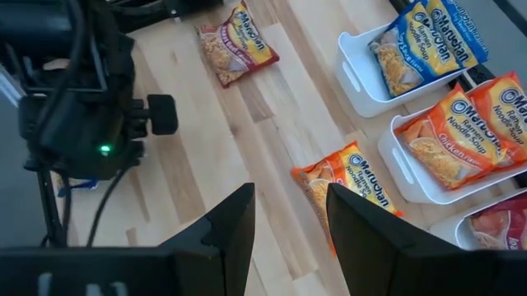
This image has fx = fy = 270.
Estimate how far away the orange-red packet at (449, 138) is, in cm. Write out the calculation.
Actual size ≈ 12.2 cm
Edges: (428, 110), (479, 177)
Size in the image = √((479 - 428)² + (177 - 110)²) = 84 px
Distance from the camera = focal length · actual size / size in the image = 270 · 12.2 / 84 = 39.2 cm
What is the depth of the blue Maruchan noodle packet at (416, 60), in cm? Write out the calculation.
Actual size ≈ 12.3 cm
Edges: (397, 18), (427, 83)
Size in the image = √((427 - 397)² + (83 - 18)²) = 72 px
Distance from the camera = focal length · actual size / size in the image = 270 · 12.3 / 72 = 46.1 cm
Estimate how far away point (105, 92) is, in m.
0.238
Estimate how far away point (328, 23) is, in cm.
53.6
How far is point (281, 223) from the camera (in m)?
0.430
